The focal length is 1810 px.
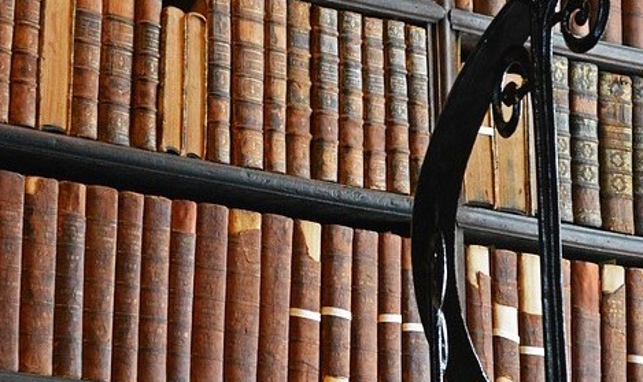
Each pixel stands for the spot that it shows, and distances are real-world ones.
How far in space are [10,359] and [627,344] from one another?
0.99 m

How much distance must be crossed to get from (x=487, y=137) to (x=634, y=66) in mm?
293

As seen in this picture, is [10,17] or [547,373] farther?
[10,17]

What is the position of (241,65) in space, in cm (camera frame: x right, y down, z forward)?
(-11, -18, 258)

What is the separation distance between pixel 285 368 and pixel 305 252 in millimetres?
169

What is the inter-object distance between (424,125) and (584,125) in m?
0.28

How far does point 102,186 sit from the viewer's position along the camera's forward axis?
8.15 feet

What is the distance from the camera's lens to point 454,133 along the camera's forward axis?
6.04ft

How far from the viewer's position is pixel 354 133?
2645mm

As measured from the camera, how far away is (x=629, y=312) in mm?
2797

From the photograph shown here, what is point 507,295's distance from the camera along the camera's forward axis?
2.70 m

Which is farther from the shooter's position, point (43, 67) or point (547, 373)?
point (43, 67)

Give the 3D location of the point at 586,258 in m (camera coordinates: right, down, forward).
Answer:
(0.42, 0.11, 2.87)

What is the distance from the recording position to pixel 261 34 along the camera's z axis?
8.57ft

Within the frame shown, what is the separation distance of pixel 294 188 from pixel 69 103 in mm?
348

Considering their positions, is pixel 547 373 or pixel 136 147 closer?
pixel 547 373

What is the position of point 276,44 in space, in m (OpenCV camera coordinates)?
(-0.07, -0.21, 2.62)

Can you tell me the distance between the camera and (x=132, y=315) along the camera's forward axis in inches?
94.8

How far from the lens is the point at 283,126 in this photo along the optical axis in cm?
260

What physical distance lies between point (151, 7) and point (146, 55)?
73mm

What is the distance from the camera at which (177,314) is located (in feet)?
8.02
